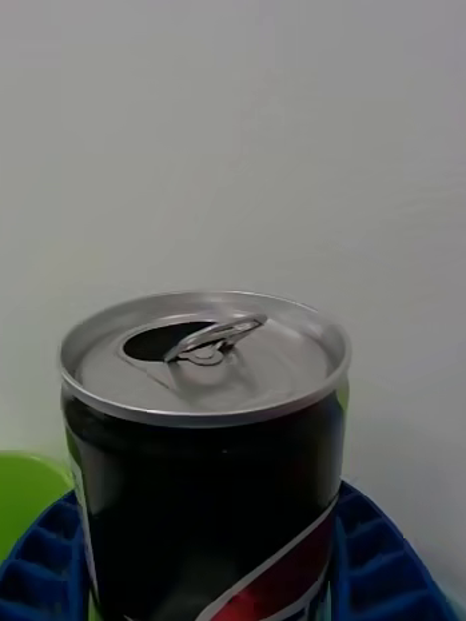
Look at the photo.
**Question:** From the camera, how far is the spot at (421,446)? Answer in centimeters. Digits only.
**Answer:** 23.8

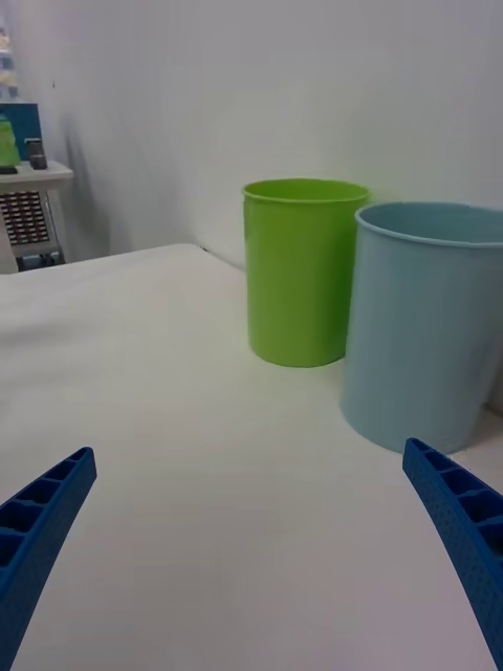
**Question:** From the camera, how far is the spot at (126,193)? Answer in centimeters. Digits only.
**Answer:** 144.4

